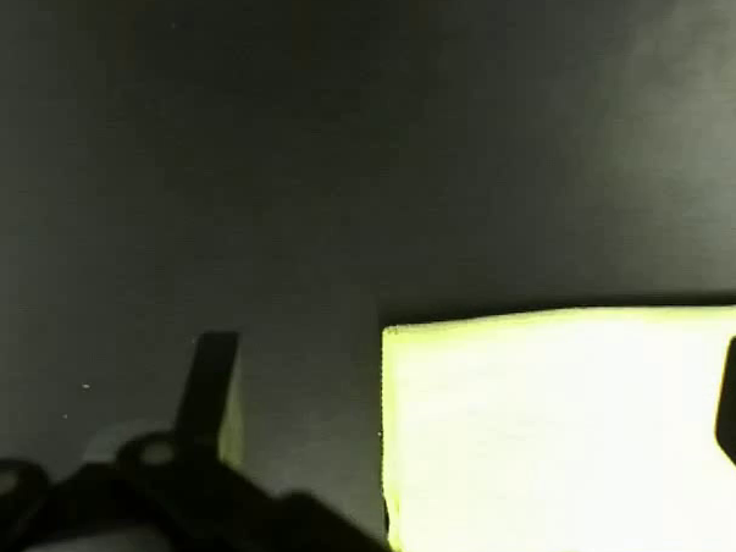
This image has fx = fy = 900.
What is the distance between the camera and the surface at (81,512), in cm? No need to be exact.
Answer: Estimated at 11 centimeters.
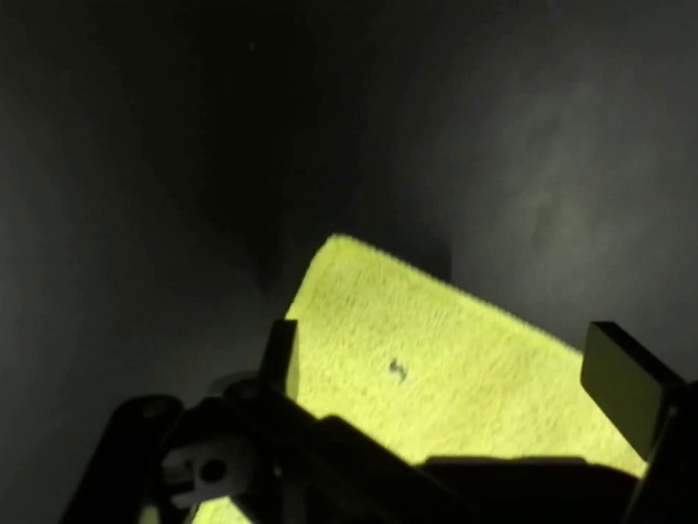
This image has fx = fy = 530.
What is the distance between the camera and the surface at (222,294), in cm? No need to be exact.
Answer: Estimated at 18 centimeters.
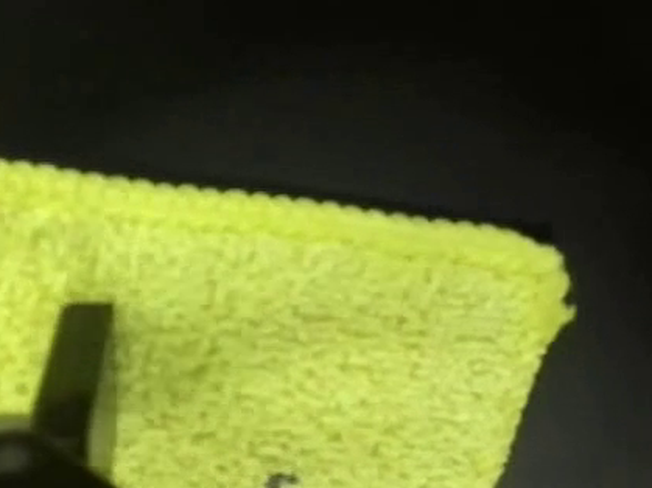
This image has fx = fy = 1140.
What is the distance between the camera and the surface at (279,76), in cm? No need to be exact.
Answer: Estimated at 15 centimeters.
